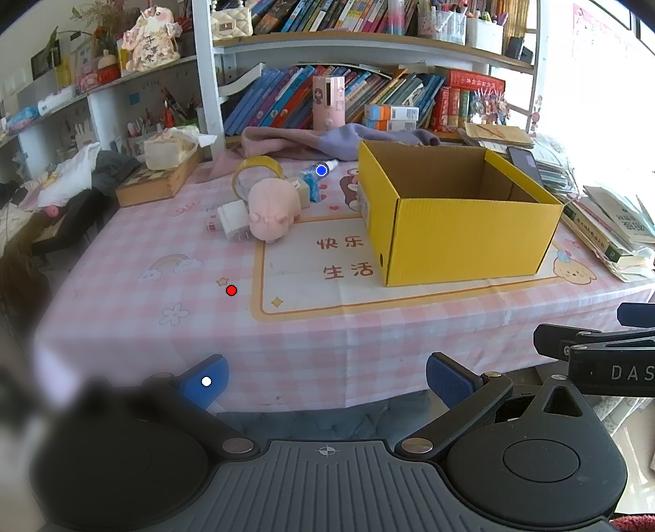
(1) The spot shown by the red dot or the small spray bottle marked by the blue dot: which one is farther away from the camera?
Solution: the small spray bottle marked by the blue dot
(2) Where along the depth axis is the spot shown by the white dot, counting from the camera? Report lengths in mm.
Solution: 113 mm
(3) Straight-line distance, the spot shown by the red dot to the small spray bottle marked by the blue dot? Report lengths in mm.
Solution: 345 mm
